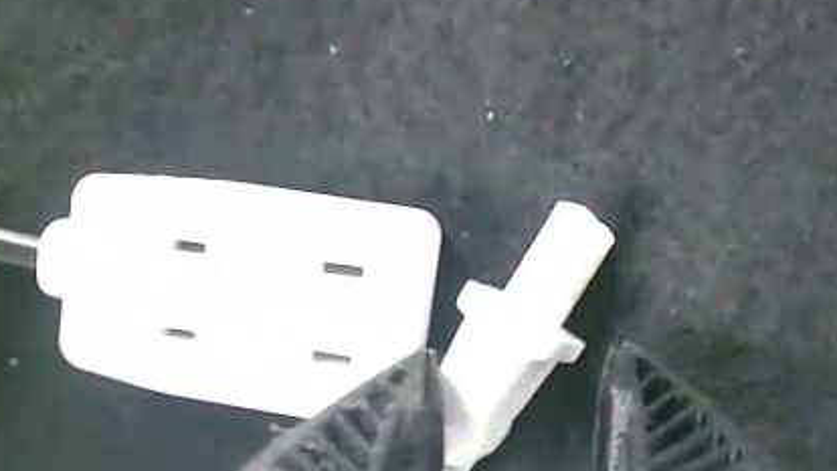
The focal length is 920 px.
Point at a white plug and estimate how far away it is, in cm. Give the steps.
Pixel: (245, 296)
Opposite edges: (38, 265), (428, 322)
Size in the image = sqrt((428 - 38)^2 + (322 - 265)^2) = 394 px
Real size: about 5.8 cm
Distance from the camera = focal length * real size / size in the image = 920 * 5.8 / 394 = 13.5 cm
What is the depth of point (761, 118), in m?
0.13
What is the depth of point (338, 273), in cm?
12.6
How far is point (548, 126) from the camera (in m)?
0.14
